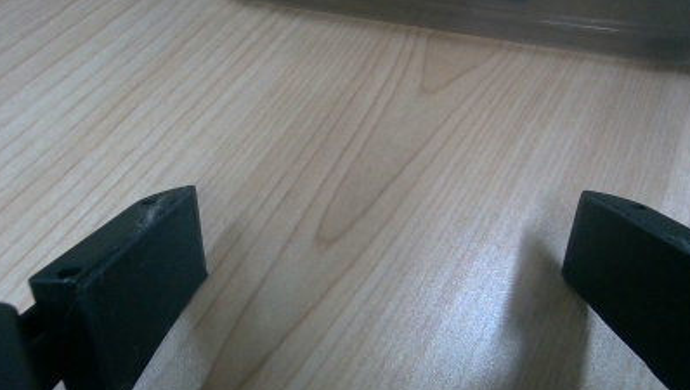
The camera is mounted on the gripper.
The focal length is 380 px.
### Distance to the point at (675,120) exceeds distance to the point at (44,331) by how much, in millimetres? No need to be exact.
Around 62 millimeters

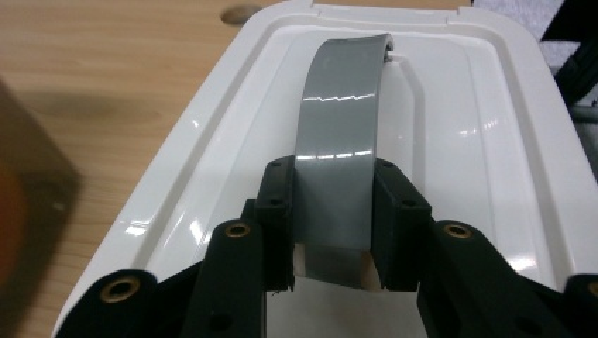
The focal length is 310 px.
### Distance to the point at (16,235) exceeds distance to the point at (89,268) by how much, in millimetres? No need to be exact.
Around 52 millimeters

